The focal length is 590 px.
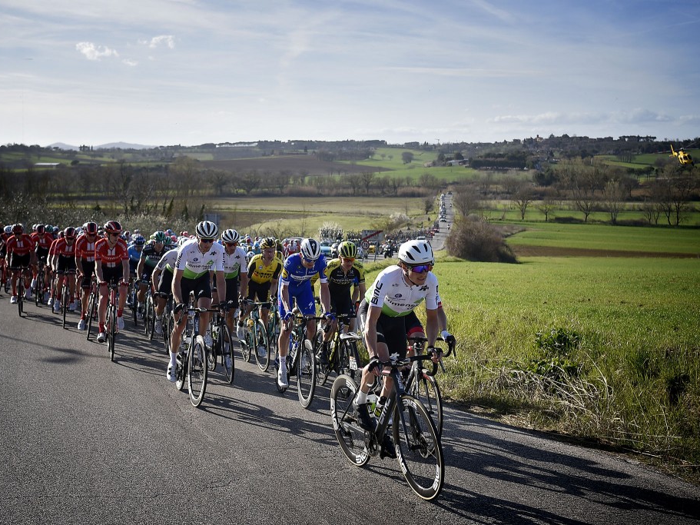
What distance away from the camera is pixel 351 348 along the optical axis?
844cm

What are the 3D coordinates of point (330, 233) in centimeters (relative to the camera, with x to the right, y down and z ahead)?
(-241, -353, 7174)

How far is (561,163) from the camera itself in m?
71.0

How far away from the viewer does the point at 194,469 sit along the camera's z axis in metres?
5.80

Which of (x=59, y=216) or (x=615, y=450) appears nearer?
(x=615, y=450)

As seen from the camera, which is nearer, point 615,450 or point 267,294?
point 615,450

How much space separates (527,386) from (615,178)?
149 feet

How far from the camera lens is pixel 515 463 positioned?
6041 mm

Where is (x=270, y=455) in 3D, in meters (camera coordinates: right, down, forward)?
(-0.83, 2.02, 6.21)

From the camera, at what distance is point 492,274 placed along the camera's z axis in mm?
37315

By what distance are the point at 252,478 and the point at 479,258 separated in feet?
183

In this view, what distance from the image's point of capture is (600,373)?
328 inches

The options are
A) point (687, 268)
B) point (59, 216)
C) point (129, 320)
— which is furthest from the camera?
point (59, 216)

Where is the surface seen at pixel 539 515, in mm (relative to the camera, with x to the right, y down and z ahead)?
(1554, 2078, 4840)

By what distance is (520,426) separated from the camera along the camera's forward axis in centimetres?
752

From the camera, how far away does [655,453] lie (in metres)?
6.50

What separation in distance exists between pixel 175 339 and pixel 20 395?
2206 mm

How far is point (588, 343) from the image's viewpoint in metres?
9.60

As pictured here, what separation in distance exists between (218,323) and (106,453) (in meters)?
2.75

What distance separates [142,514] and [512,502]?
3102 millimetres

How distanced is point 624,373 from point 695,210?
3785 cm

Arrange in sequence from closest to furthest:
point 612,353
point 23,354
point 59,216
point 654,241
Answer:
point 612,353 < point 23,354 < point 654,241 < point 59,216

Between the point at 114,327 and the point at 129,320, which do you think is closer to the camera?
the point at 114,327
